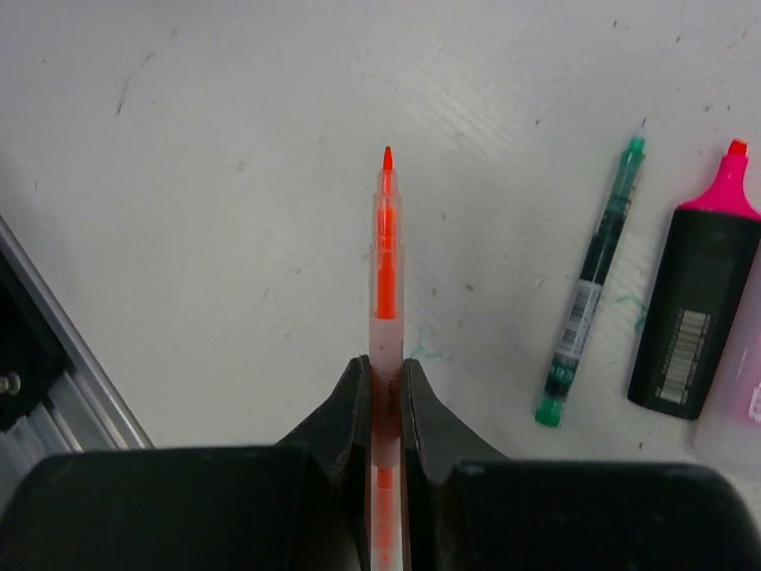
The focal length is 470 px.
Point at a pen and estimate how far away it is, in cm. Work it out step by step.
Pixel: (566, 357)
Endpoints: (545, 423), (643, 120)
Span in the image = sqrt((643 - 545)**2 + (423 - 120)**2) = 318 px
True span ~ 12.4 cm
Distance = focal length * true span / span in the image = 470 * 12.4 / 318 = 18.3 cm
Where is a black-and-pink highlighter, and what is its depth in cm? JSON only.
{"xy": [715, 232], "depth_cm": 15.8}
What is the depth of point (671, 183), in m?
0.18
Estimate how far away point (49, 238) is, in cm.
29.2
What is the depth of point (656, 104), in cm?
17.8
